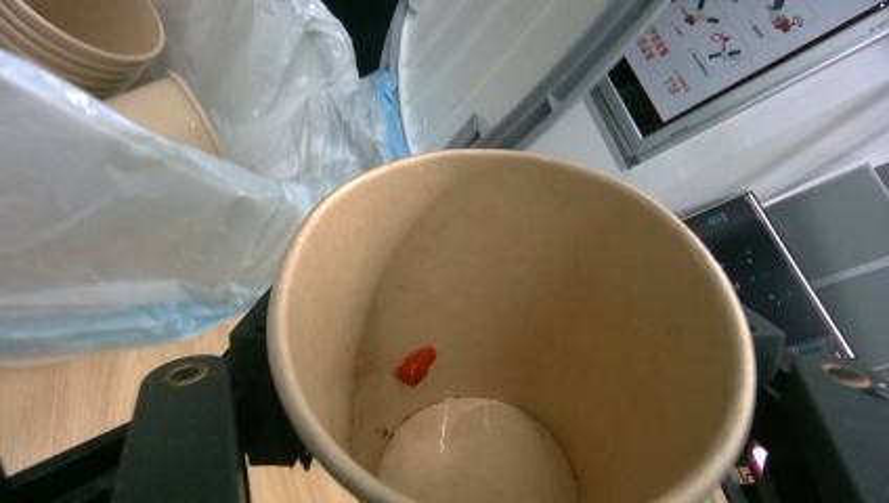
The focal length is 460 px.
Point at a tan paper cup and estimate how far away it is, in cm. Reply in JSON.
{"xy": [489, 256], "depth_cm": 11.3}
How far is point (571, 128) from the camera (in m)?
1.486
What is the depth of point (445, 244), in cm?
10.8
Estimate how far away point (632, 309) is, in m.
0.092
